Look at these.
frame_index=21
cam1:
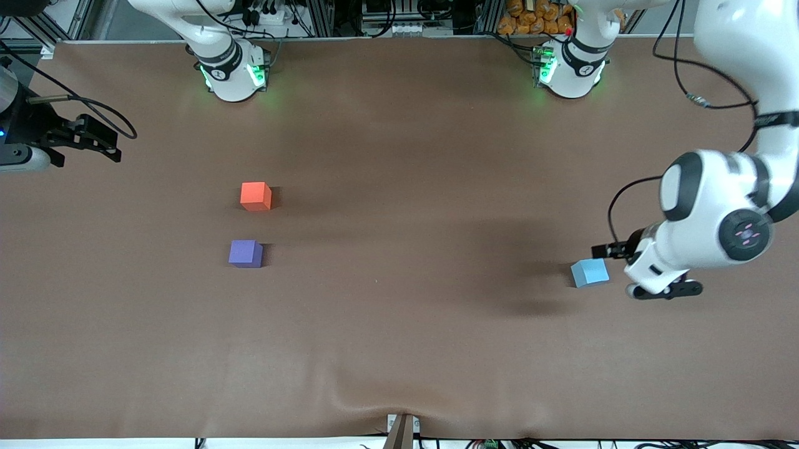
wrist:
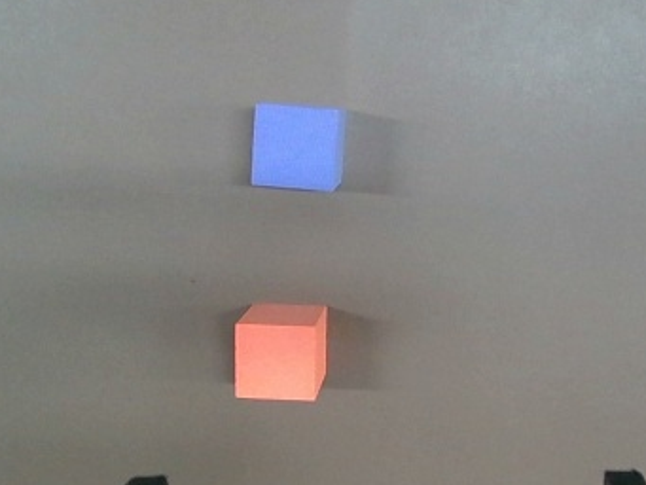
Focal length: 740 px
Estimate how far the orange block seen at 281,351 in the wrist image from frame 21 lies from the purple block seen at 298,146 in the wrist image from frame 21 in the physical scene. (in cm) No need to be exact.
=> Roughly 16 centimeters.
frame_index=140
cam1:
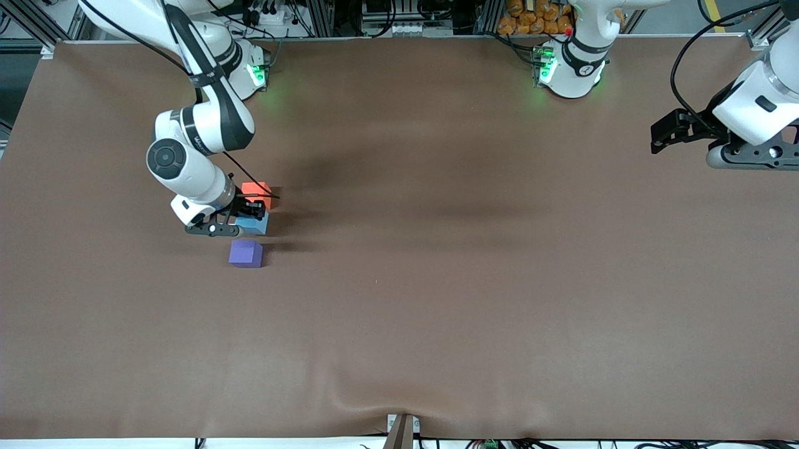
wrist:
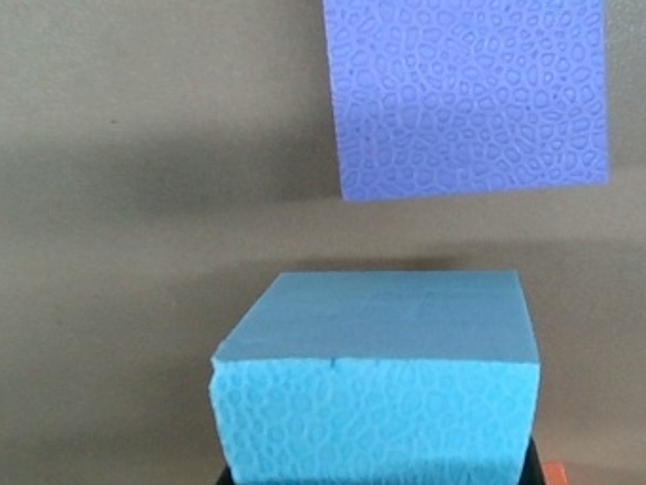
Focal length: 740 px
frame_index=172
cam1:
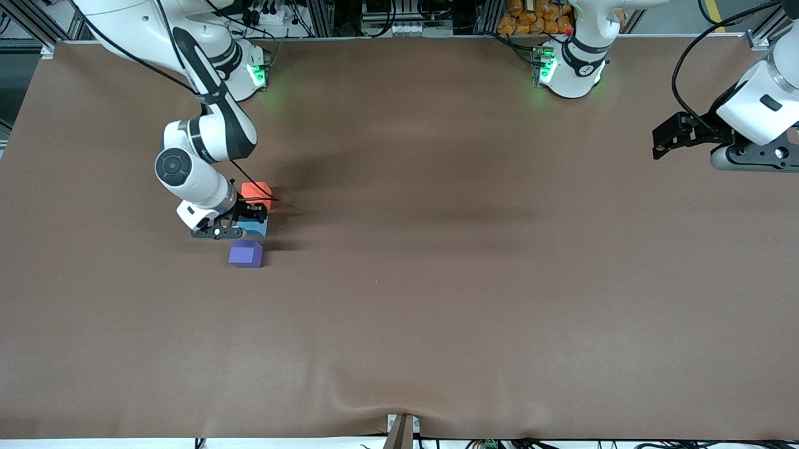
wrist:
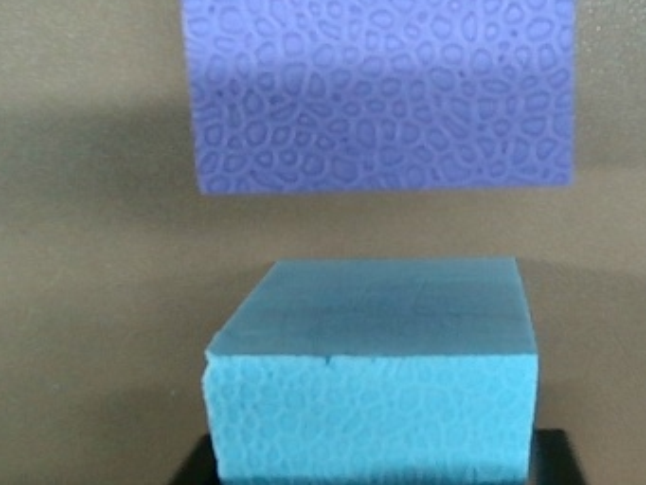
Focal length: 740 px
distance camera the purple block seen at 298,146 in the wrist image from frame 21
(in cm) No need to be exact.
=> Roughly 53 centimeters.
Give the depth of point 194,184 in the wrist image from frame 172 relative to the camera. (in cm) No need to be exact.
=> Roughly 18 centimeters.
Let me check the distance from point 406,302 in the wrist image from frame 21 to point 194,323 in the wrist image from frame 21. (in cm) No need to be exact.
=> Roughly 18 centimeters.
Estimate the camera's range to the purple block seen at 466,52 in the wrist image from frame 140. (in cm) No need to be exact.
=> Roughly 14 centimeters.
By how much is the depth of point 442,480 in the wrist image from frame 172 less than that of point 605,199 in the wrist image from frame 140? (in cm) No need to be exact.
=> 8 centimeters.
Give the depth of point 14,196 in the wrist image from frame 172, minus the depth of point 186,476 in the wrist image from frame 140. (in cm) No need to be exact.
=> -7 centimeters.
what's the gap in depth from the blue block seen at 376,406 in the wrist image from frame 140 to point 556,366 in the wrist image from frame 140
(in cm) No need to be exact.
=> Roughly 9 centimeters.
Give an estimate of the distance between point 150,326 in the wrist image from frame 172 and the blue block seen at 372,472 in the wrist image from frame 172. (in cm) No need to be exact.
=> Roughly 8 centimeters.
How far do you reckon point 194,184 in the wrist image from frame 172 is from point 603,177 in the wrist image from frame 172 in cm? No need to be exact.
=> Roughly 9 centimeters.
